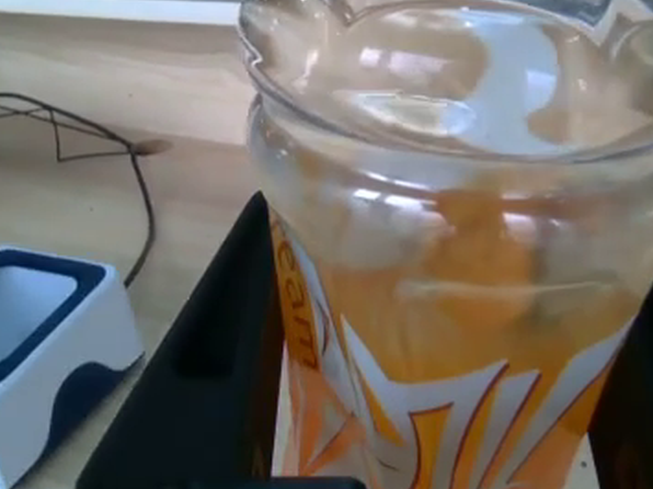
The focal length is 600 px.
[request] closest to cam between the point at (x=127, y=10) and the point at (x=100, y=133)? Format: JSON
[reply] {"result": "point at (x=127, y=10)"}
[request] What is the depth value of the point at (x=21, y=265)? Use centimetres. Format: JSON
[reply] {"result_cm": 37.0}
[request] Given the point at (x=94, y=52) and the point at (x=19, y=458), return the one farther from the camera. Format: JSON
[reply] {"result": "point at (x=94, y=52)"}
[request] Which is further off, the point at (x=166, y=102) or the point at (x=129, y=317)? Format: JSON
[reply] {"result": "point at (x=166, y=102)"}
